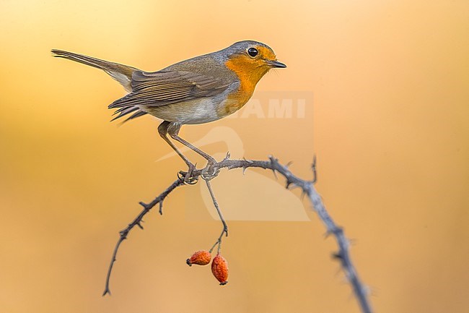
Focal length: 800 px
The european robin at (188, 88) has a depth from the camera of 45.1 cm.
